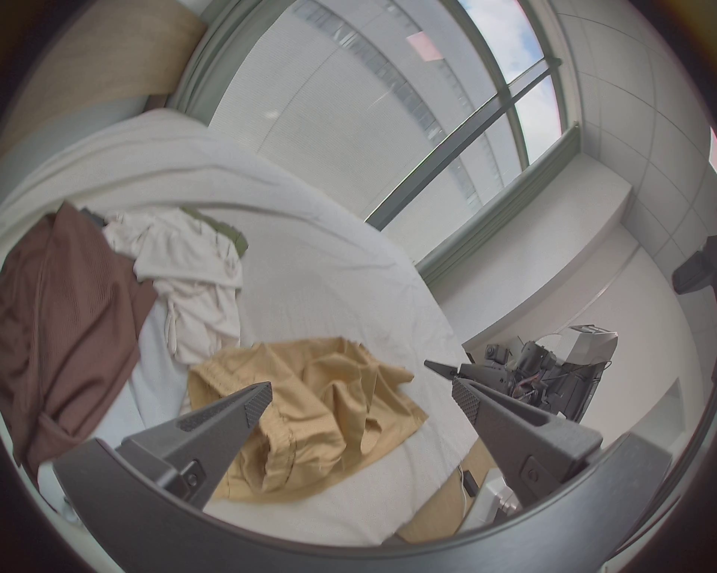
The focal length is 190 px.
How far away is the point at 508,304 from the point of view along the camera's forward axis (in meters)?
1.61

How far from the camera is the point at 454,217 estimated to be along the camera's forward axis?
1.65 m

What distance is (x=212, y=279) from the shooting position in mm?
252

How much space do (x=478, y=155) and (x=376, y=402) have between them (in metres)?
1.84

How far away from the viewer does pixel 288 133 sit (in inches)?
35.48

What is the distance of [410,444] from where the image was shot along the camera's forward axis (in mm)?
355

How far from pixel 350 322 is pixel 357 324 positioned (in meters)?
0.03

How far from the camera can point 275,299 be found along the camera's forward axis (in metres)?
0.38

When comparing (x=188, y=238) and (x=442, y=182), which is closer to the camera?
(x=188, y=238)

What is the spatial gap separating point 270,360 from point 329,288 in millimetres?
323

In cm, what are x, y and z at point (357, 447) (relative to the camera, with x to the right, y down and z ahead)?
(-0.2, 22.5, 22.4)

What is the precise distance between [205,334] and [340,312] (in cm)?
32.9

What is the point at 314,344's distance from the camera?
32.0cm

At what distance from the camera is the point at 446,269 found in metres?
1.99

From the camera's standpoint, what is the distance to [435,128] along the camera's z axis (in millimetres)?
1110

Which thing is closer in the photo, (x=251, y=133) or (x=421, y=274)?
(x=251, y=133)

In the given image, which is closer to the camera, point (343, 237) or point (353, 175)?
point (343, 237)

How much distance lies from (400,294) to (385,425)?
2.004ft

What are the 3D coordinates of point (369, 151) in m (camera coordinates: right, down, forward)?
(0.077, -0.915, 1.138)

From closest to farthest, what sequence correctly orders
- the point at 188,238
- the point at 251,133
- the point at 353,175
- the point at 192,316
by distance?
the point at 192,316
the point at 188,238
the point at 251,133
the point at 353,175

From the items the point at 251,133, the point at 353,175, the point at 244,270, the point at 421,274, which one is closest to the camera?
the point at 244,270

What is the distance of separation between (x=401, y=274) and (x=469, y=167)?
1.14 m

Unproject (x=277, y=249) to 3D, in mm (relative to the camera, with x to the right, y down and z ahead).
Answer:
(-213, -99, 483)
